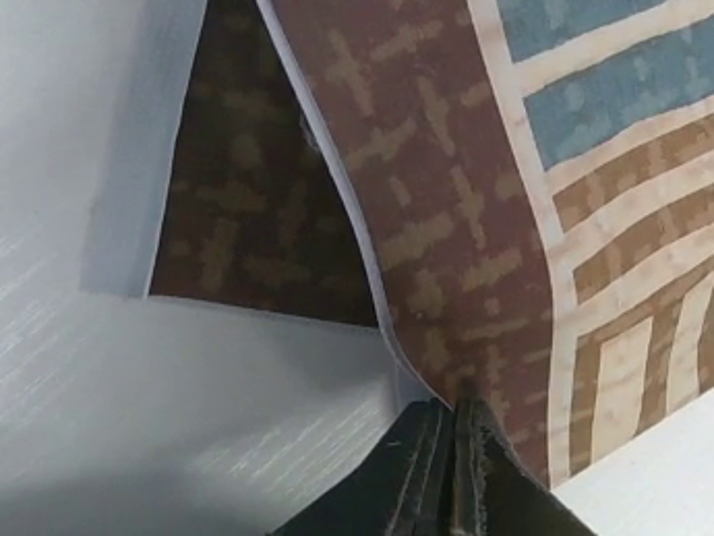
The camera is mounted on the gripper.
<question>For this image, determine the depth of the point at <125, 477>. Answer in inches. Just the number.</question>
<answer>6</answer>
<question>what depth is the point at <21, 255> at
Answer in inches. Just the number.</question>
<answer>5</answer>
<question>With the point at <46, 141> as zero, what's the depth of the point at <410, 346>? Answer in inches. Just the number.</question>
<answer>1</answer>
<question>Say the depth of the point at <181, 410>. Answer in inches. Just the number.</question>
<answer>5</answer>
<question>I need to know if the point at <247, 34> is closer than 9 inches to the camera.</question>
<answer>Yep</answer>
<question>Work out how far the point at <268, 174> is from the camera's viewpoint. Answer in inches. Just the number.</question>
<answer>5</answer>
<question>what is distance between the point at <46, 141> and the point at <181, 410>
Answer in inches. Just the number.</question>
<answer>2</answer>
